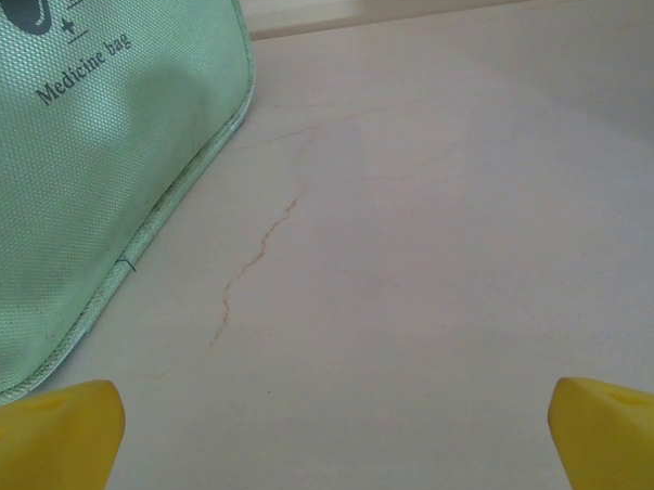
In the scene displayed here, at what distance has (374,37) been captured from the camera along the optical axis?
1.181 feet

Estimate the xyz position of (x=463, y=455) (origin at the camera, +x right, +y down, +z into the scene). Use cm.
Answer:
(4.4, 6.8, 13.7)

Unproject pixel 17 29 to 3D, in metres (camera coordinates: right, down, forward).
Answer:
(-0.109, -0.076, 0.148)

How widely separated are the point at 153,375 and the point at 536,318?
15.6 centimetres

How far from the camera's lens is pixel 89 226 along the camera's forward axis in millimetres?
189

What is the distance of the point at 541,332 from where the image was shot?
0.160 metres

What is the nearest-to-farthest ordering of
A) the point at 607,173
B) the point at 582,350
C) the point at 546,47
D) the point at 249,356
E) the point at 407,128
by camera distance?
the point at 582,350 < the point at 249,356 < the point at 607,173 < the point at 407,128 < the point at 546,47

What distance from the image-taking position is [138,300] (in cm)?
20.7

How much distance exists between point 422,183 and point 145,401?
0.165m

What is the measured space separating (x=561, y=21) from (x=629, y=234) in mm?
222

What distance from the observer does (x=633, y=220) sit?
18.6cm

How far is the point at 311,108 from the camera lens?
298 mm

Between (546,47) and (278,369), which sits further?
(546,47)

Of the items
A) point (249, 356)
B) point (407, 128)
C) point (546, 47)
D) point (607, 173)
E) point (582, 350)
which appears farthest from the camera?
point (546, 47)

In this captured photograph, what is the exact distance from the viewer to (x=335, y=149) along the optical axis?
0.261 m

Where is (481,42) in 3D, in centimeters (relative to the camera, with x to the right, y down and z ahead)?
(11.7, -15.3, 32.0)

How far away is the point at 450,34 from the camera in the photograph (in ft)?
1.111

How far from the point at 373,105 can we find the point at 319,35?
5.61 inches

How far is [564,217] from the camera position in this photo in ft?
0.636

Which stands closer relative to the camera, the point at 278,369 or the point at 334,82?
the point at 278,369

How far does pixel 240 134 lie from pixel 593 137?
21.3 cm

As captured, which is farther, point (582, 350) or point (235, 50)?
point (235, 50)
